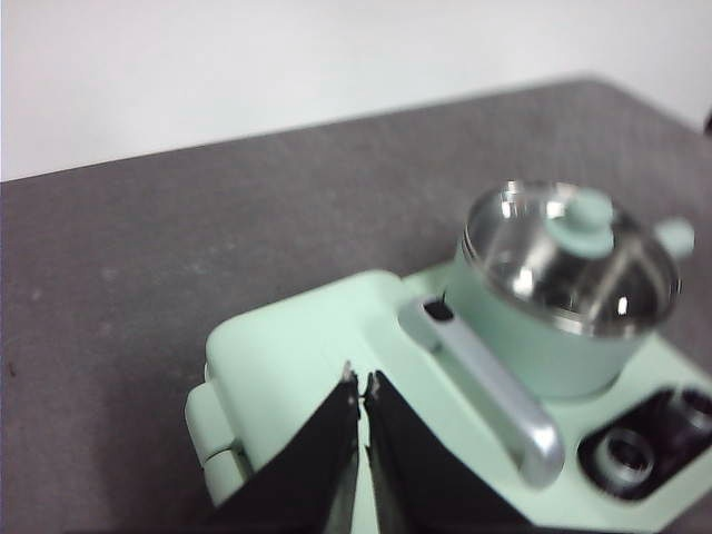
How far in front of the tool tip does the lid knob sit along the gripper's pointing direction, ignoring sideways offset?
Answer:
23.8 centimeters ahead.
Is the lid knob to the gripper's left or to its right?
Answer:
Right, I think.
